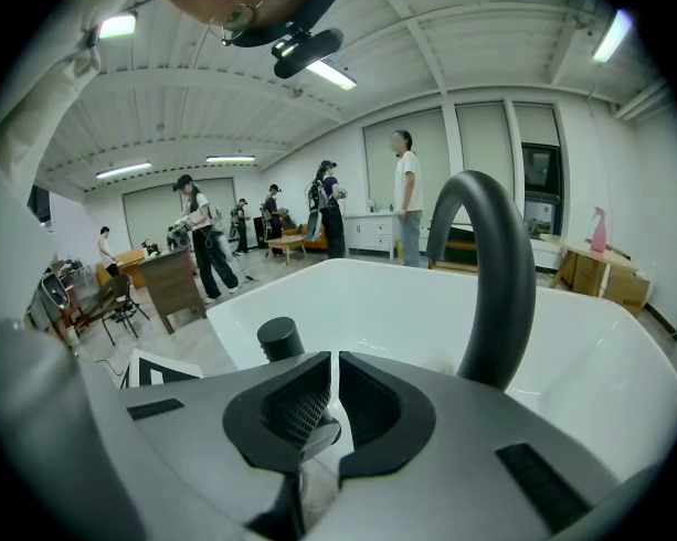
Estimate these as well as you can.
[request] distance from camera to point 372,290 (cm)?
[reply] Around 83.0 cm.
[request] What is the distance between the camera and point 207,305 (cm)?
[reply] Around 168.9 cm.
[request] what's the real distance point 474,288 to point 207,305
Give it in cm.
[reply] Around 241.5 cm.
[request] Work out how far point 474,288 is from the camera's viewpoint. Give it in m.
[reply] Around 0.541 m.
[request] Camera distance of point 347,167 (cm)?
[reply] Around 304.2 cm.
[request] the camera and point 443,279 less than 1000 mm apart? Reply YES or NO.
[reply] YES.
